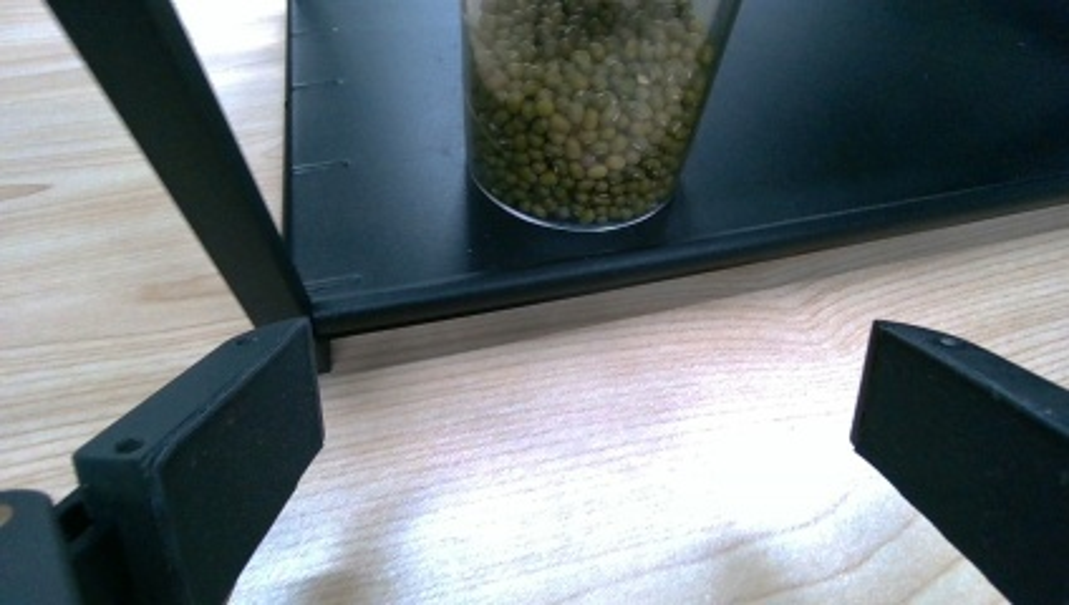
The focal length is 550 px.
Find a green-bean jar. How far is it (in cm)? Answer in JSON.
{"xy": [588, 69], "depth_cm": 11.6}
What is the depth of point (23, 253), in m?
0.151
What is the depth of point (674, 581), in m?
0.103
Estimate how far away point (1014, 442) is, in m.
0.065
